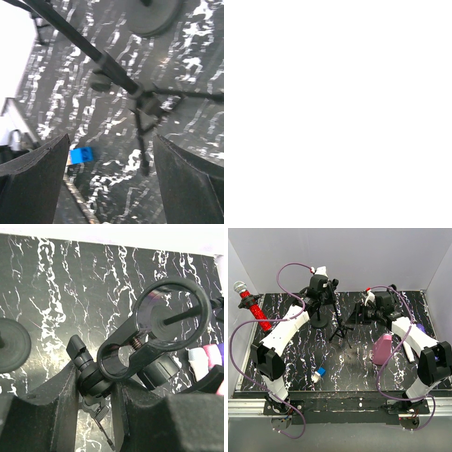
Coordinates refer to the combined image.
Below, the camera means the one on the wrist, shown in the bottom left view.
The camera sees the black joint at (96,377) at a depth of 0.110m.
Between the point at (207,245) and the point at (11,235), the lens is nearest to the point at (11,235).
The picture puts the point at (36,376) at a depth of 0.378m.
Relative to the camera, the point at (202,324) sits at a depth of 0.071m.
